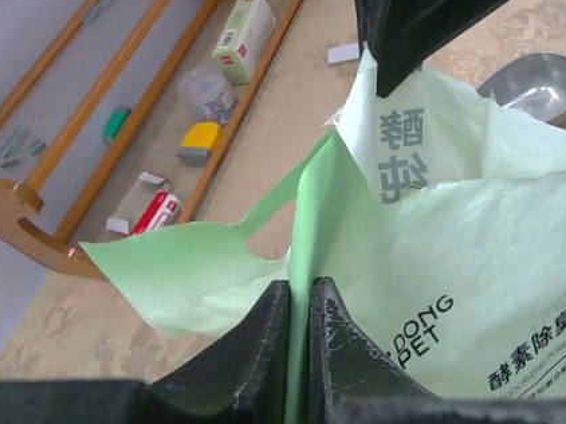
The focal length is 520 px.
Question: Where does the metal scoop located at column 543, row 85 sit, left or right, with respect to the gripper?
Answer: It's right for the metal scoop located at column 543, row 85.

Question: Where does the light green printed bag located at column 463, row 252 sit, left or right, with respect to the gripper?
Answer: It's right for the light green printed bag located at column 463, row 252.

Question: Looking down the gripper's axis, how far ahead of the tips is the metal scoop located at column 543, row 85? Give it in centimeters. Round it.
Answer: Something like 33 centimeters.

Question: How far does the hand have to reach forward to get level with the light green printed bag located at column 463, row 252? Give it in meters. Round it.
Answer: Around 0.04 meters to go.

